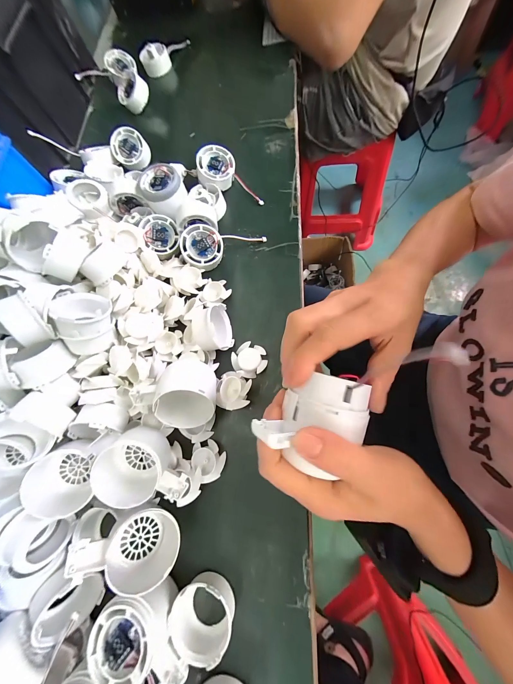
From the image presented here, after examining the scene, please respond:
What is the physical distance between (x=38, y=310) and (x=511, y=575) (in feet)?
1.544

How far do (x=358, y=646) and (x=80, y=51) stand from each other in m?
1.405

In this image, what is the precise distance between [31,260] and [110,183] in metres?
0.201

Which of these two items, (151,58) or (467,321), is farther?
(151,58)

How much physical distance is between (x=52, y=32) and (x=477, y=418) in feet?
2.711

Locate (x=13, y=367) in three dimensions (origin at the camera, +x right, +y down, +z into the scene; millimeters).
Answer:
(-228, 24, 234)

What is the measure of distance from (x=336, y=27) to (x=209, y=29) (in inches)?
13.10

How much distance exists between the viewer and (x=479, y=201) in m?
0.248

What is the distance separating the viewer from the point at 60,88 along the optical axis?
432mm

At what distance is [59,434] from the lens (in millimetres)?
246

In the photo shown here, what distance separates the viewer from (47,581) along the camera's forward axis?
23.4cm

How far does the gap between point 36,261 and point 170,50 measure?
0.553 metres

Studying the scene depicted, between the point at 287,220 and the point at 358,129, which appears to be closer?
the point at 287,220

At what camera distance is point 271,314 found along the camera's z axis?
0.319 m

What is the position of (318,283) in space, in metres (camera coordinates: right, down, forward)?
(0.238, -0.224, 0.921)

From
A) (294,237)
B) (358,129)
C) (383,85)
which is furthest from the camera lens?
(358,129)

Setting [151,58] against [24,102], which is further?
[151,58]

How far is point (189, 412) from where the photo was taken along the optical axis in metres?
0.255

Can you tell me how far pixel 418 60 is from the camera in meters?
0.535

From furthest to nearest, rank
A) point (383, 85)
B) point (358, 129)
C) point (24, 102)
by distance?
point (358, 129), point (383, 85), point (24, 102)

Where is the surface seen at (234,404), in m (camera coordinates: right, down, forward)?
(-0.022, 0.065, 0.255)

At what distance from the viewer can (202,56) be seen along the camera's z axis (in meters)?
0.504

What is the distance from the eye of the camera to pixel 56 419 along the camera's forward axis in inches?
9.74
